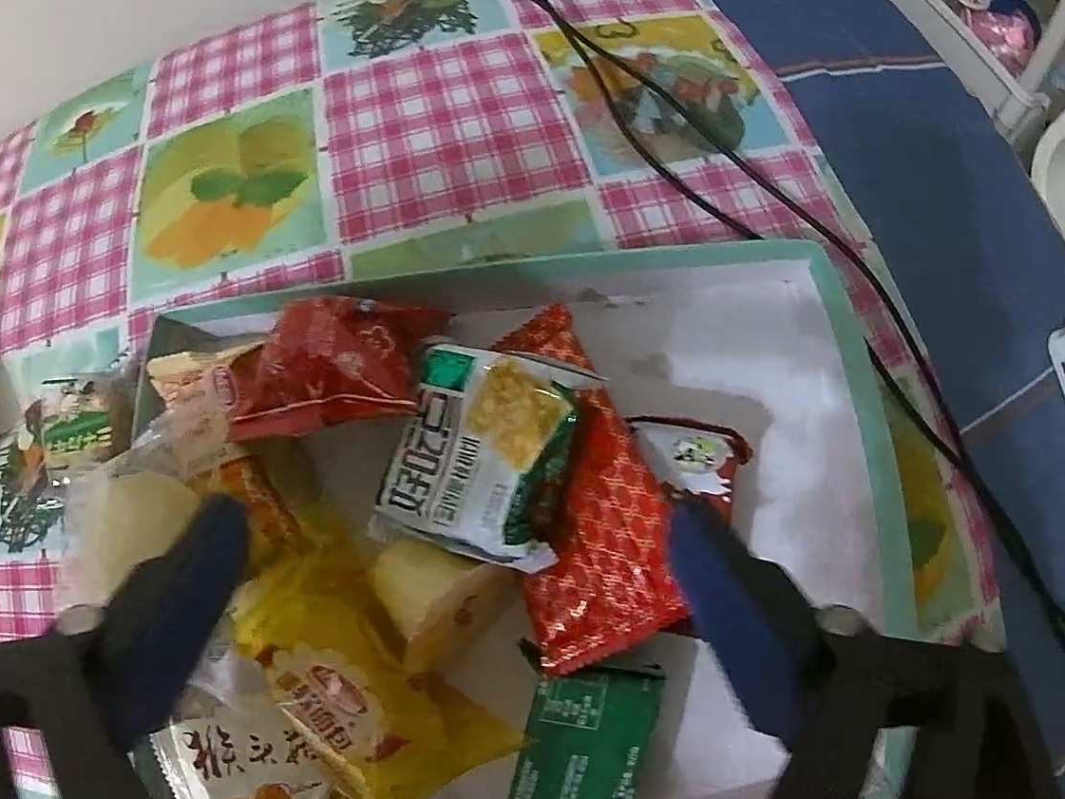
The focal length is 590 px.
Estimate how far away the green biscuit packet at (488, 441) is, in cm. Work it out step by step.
Real size: about 6.5 cm
Edge pixels: (460, 553), (511, 353)
Size in the image = sqrt((511 - 460)^2 + (553 - 353)^2) = 206 px
Distance from the camera = focal length * real size / size in the image = 590 * 6.5 / 206 = 18.6 cm
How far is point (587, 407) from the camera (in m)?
0.192
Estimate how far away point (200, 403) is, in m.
0.200
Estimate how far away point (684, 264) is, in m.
0.222
